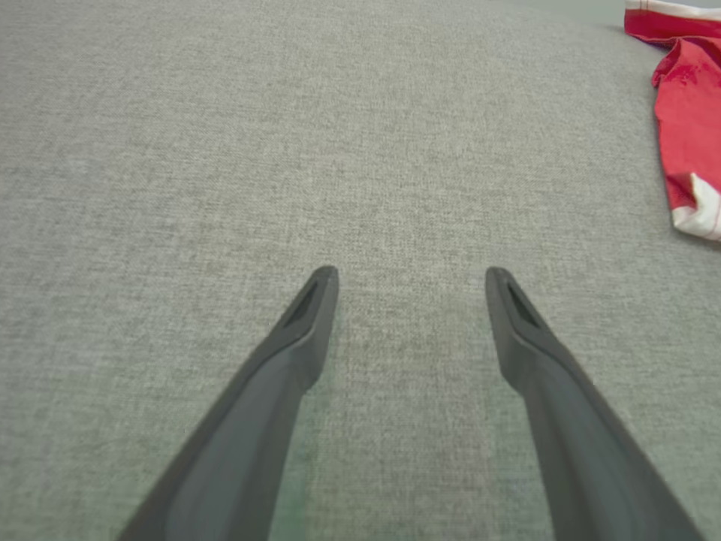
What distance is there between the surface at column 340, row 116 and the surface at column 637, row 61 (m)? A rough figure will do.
~0.22 meters.

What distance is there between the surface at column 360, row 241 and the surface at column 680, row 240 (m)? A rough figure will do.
~0.13 meters.

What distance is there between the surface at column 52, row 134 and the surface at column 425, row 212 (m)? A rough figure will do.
~0.14 meters.

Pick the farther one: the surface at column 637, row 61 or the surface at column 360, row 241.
The surface at column 637, row 61.

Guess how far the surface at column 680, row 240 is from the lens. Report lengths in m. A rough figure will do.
~0.13 meters.

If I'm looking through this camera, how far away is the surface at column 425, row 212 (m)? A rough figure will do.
~0.13 meters.

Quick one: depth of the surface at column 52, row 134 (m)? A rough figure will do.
~0.14 meters.

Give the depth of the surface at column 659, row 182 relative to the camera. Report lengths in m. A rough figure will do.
~0.15 meters.

